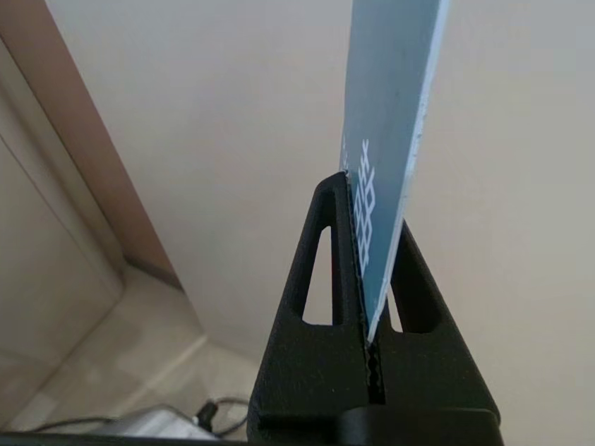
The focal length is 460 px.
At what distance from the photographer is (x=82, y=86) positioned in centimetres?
73.1

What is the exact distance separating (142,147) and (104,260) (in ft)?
1.83

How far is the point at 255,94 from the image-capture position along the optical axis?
16.35 inches

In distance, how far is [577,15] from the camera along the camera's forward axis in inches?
10.06

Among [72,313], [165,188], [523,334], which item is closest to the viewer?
[523,334]

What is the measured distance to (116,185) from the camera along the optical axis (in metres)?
0.93

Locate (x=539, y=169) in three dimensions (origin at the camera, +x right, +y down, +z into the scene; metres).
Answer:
(0.184, -0.041, 0.342)

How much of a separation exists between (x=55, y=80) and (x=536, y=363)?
2.738 ft

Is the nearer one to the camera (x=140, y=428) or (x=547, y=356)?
(x=547, y=356)

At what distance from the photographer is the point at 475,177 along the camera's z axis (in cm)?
37.5

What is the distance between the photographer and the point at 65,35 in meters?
0.48

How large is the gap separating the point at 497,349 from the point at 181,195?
447 mm

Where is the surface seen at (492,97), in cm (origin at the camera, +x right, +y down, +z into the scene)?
(13.7, -8.9, 31.6)

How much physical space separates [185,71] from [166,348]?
73.1cm

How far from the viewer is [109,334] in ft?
3.45

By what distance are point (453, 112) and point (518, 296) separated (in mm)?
229

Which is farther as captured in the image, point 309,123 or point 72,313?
point 72,313

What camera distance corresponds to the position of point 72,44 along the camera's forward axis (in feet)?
1.60

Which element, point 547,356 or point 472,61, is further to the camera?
point 547,356

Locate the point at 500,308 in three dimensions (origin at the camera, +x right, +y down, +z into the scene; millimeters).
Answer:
(221, 93, 493)

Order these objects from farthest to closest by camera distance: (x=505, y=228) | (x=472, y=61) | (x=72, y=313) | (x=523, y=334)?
(x=72, y=313)
(x=523, y=334)
(x=505, y=228)
(x=472, y=61)

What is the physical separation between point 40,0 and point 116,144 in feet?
0.79

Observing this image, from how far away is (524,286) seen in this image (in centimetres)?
44.9
